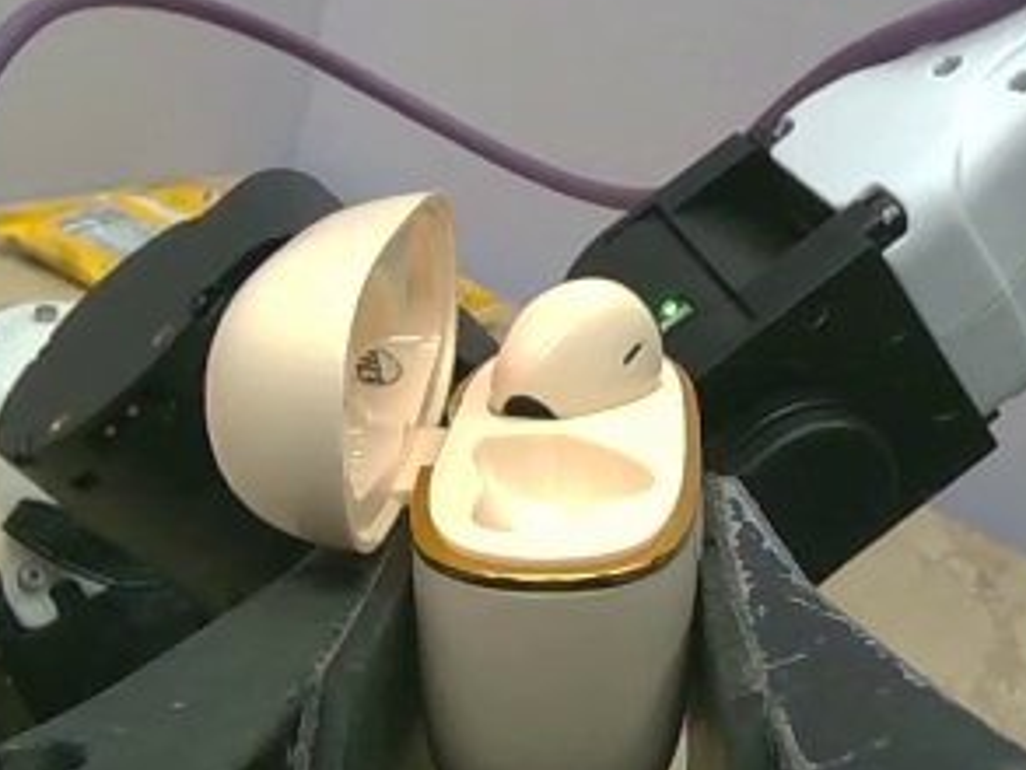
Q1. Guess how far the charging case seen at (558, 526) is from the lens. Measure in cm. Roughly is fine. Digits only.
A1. 10

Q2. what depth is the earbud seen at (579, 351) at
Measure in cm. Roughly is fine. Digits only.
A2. 12

